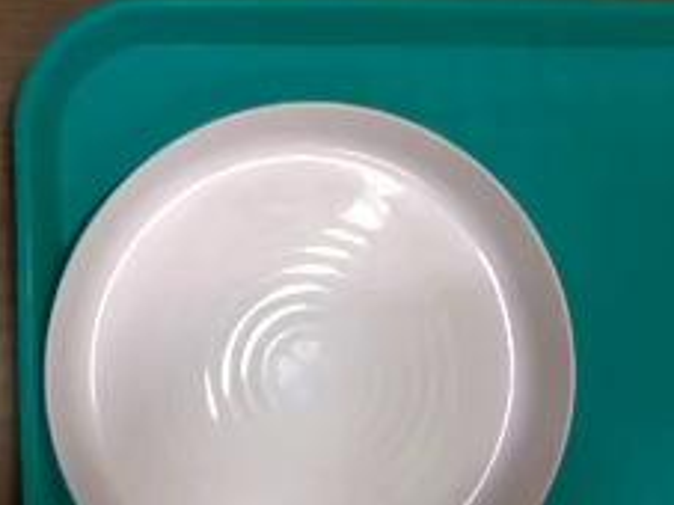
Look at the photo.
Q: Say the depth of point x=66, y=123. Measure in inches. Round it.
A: 13 inches.
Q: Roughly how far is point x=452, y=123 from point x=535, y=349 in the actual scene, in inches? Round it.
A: Around 4 inches, point to point.
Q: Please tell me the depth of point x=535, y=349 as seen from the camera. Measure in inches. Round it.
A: Maybe 14 inches.
